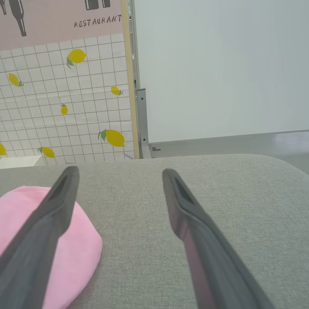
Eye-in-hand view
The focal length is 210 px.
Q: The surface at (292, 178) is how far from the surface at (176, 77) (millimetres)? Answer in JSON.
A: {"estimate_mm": 697}
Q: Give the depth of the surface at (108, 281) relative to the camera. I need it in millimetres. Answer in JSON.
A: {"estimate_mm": 220}
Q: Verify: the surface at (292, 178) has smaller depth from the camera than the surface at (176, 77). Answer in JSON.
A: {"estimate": true}
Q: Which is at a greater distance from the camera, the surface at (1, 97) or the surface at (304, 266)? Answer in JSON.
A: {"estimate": "surface at (1, 97)"}
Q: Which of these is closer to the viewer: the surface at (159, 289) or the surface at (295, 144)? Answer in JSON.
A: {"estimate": "surface at (159, 289)"}
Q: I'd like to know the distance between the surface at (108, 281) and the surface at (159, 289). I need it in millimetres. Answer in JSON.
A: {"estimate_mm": 54}
